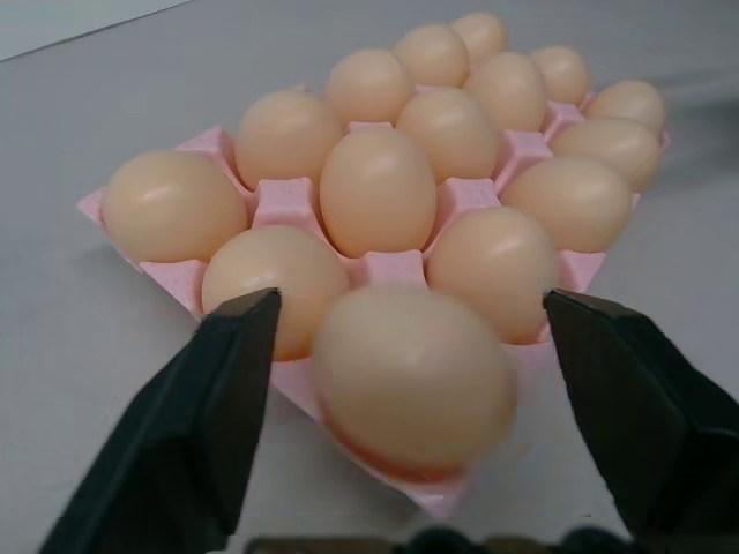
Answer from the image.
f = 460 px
- Give your best guess for how wide the egg located at x=415, y=374 is. Answer in cm. Leave out the unit.
= 4.9
- Could you estimate how far the egg located at x=415, y=374 is from the camera? Answer in cm. Leave out the unit.
= 9.5
